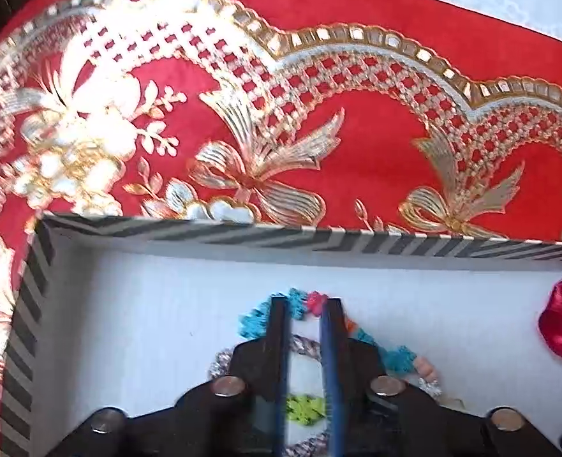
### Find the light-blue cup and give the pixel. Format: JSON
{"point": null}

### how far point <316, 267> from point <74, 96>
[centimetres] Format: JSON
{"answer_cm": 16.0}

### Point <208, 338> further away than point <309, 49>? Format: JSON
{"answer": false}

